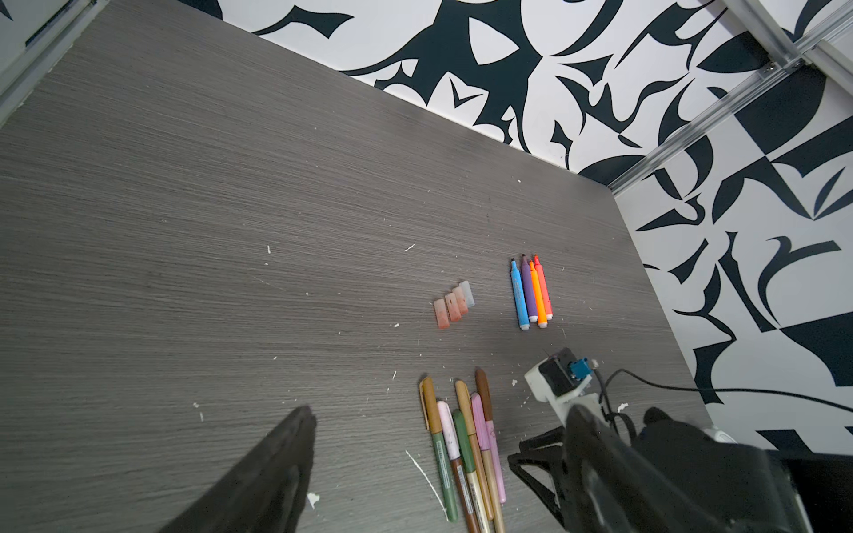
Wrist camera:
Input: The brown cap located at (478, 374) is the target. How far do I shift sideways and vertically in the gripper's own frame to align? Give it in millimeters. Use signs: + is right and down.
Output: 60, 232
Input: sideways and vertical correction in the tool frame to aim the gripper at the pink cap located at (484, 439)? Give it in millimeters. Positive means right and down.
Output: 61, 266
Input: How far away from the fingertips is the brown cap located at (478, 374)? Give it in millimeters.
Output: 334
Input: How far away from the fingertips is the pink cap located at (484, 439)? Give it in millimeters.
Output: 321
